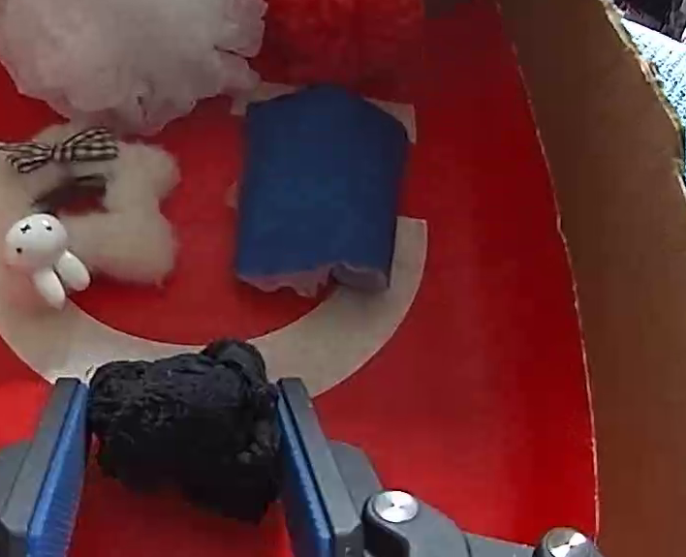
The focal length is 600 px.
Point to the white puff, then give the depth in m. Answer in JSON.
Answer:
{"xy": [127, 9], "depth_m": 0.140}

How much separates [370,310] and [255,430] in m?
0.060

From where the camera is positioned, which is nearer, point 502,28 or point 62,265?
point 62,265

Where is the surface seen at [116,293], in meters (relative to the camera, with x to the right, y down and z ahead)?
(-0.057, 0.004, 0.143)

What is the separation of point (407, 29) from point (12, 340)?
0.148 metres

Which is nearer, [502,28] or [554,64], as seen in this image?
[554,64]

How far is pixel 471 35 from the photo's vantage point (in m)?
0.222

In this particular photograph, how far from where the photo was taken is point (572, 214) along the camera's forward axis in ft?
0.476

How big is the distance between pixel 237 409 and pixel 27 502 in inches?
1.58

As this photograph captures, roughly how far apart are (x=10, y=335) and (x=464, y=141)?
153 millimetres

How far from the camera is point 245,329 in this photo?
0.477ft

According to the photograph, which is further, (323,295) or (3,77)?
(3,77)

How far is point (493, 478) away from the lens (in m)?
0.132

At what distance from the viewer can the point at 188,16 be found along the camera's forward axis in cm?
14.8

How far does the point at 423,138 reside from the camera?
20.0cm

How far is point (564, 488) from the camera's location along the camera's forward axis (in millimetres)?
117

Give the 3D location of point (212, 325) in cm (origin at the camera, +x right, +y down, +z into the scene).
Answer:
(-3.2, 1.2, 14.4)

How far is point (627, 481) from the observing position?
0.100 metres
